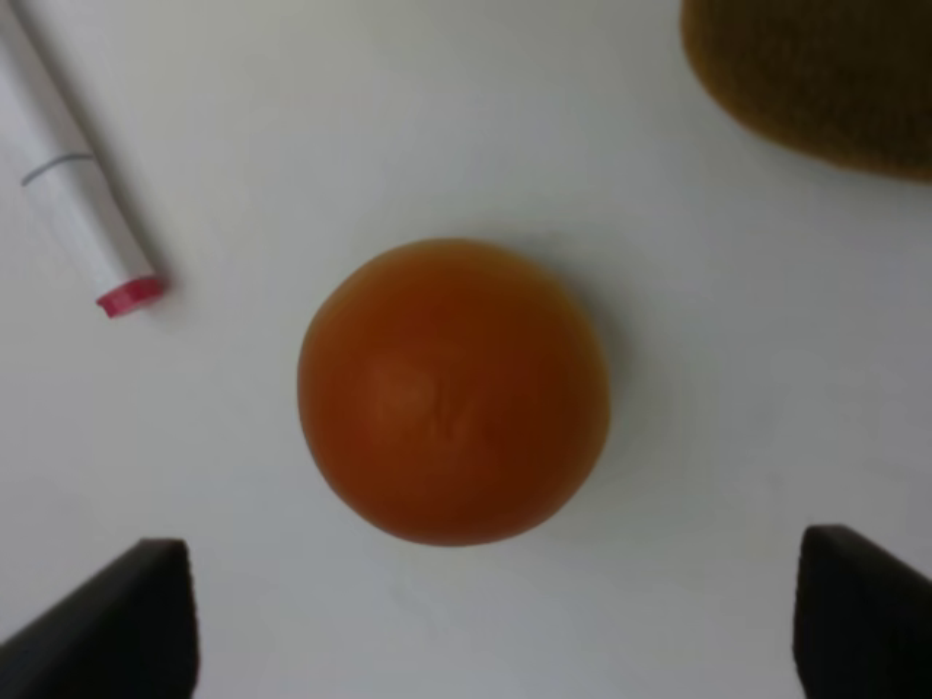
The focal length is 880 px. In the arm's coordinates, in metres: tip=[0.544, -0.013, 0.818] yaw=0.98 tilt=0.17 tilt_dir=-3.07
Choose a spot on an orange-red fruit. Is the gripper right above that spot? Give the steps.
Orange-red fruit: pixel (453, 391)
Going straight down, the gripper lands at: (514, 458)
Error right in the picture ≈ -0.011 m
Error up in the picture ≈ 0.013 m
Picture right, in the arm's axes = (cos(yaw), sin(yaw)) = (cos(0.98), sin(0.98)) = (0.557, 0.830)
Picture up, in the arm's axes = (-sin(yaw), cos(yaw)) = (-0.830, 0.557)
Move = error right × picture right + error up × picture up = -0.011 × (0.557, 0.830) + 0.013 × (-0.830, 0.557) = (-0.017, -0.002) m
Goal = tip + move = (0.544, -0.013) + (-0.017, -0.002) = (0.527, -0.015) m
Length of the move = √((-0.017)² + (-0.002)²) = 0.017 m
Lined up (within 0.02 m)? 0.017 < 0.02, so yes
